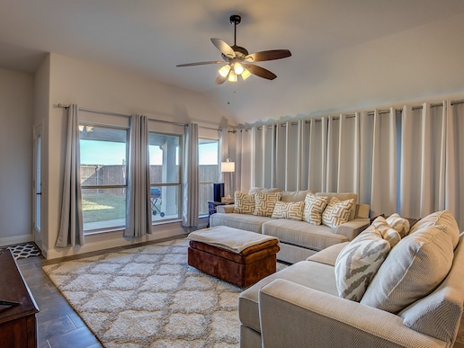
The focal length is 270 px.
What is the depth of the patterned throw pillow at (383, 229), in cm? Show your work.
Edge pixels: (372, 221), (399, 240)
True size ≈ 21.9 cm
Size in pixels = √((399 - 372)² + (240 - 221)²) = 33 px
Distance = focal length × true size / size in pixels = 270 × 21.9 / 33 = 179.2 cm
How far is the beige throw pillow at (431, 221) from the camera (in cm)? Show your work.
Edge pixels: (411, 227), (458, 243)
True size ≈ 33.4 cm
Size in pixels = √((458 - 411)² + (243 - 227)²) = 50 px
Distance = focal length × true size / size in pixels = 270 × 33.4 / 50 = 180.4 cm
